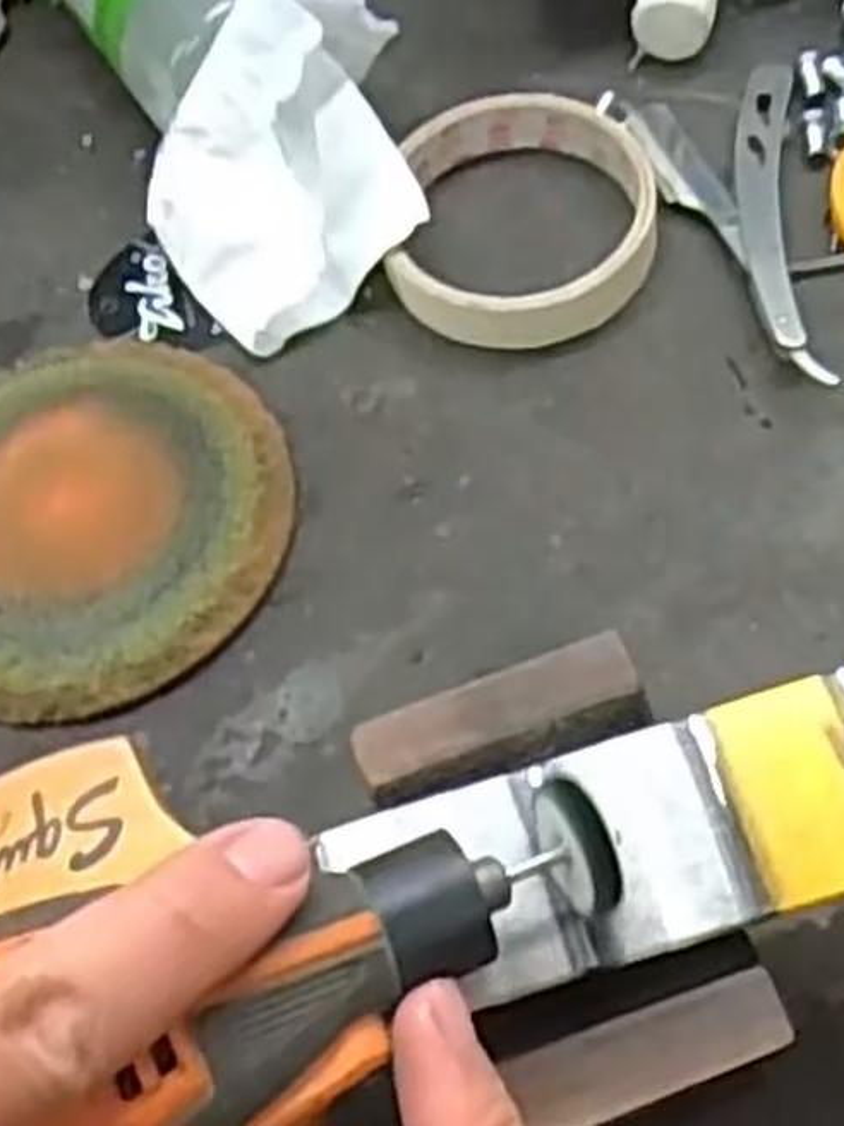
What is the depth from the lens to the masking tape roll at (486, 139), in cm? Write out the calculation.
Edge pixels: (384, 257), (654, 257)
Real size across the view ≈ 8.2 cm
Apparent size = 654 - 384 = 270 px
Focal length ≈ 1360 px
Depth = focal length × real size / apparent size = 1360 × 8.2 / 270 = 41.3 cm
